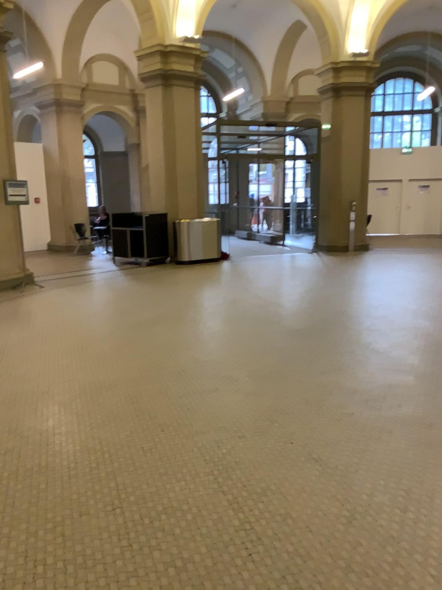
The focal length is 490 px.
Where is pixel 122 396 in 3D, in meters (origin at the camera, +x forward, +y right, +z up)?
(3.71, -0.76, -0.79)

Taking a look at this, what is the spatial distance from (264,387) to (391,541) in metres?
1.82

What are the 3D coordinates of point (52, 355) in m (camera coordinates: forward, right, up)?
(4.67, -1.62, -0.59)

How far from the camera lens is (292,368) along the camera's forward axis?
4254 millimetres

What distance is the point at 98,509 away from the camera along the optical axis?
2.37 meters

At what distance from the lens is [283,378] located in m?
4.05

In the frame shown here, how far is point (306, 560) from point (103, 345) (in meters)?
3.35

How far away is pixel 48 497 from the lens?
247 centimetres

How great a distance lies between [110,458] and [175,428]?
0.50m

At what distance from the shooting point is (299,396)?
3.67m

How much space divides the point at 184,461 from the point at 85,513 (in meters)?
0.64

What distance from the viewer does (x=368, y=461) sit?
2.76 m

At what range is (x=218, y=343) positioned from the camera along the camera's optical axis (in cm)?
497

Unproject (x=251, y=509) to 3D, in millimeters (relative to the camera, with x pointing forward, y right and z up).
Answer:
(2354, 140, -1043)

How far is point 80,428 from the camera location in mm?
3193

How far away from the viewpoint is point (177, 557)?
6.72 feet

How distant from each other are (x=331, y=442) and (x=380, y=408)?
66 centimetres
